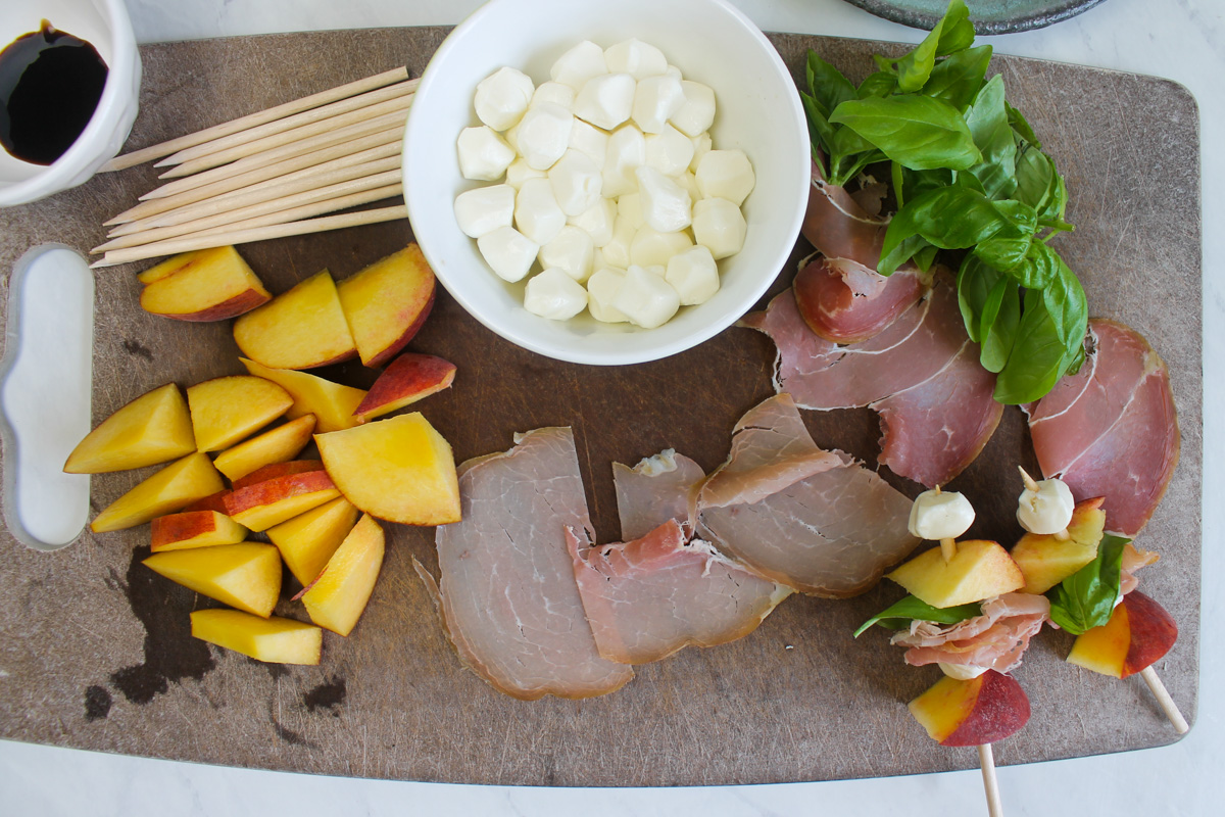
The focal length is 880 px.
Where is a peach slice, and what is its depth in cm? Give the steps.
Pixel: (394, 469)
Endpoints: (314, 436), (458, 496)
Size in pixels = sqrt((458 - 314)^2 + (496 - 436)^2) = 156 px
True size: about 5.7 cm
Depth = focal length * true size / size in pixels = 880 * 5.7 / 156 = 32.2 cm
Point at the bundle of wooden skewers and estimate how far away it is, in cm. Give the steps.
Pixel: (270, 173)
Endpoints: (93, 249), (406, 116)
Size in pixels = sqrt((406 - 93)^2 + (249 - 116)^2) = 340 px
True size: about 12.7 cm
Depth = focal length * true size / size in pixels = 880 * 12.7 / 340 = 32.9 cm
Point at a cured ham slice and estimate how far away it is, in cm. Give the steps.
Pixel: (522, 573)
Endpoints: (517, 436), (534, 699)
Size in pixels = sqrt((534 - 517)^2 + (699 - 436)^2) = 264 px
True size: about 10.2 cm
Depth = focal length * true size / size in pixels = 880 * 10.2 / 264 = 34.0 cm
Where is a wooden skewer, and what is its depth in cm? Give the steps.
Pixel: (251, 234)
Endpoints: (90, 266), (405, 209)
Size in pixels = sqrt((405 - 90)^2 + (266 - 209)^2) = 320 px
True size: about 12.0 cm
Depth = focal length * true size / size in pixels = 880 * 12.0 / 320 = 33.0 cm
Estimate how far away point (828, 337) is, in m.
0.331
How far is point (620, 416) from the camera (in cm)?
34.1
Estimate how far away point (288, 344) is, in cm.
32.8
